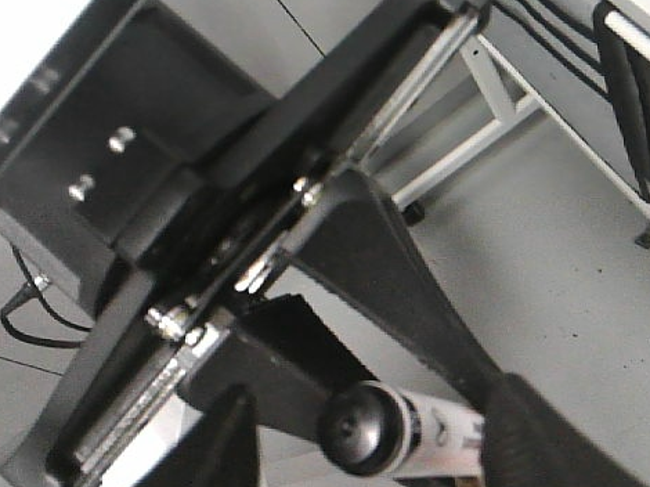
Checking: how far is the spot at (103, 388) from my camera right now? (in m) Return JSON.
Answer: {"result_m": 0.159}
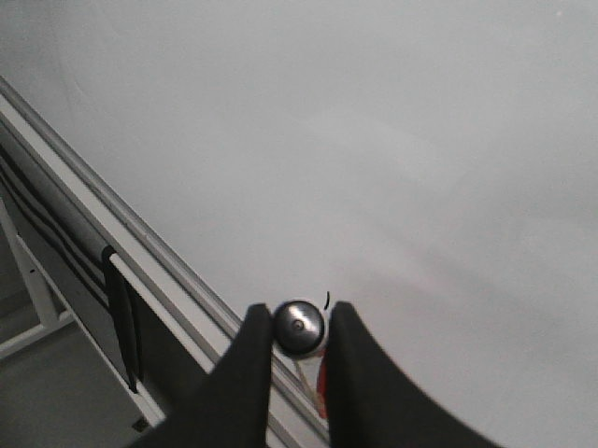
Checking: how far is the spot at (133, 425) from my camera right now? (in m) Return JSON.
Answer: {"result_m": 1.033}
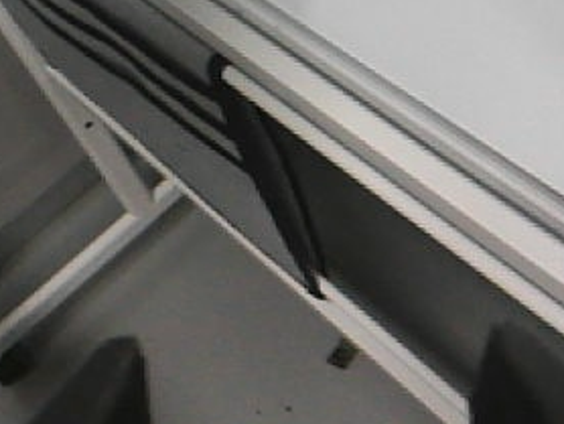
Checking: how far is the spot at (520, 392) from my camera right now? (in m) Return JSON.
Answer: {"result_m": 0.097}
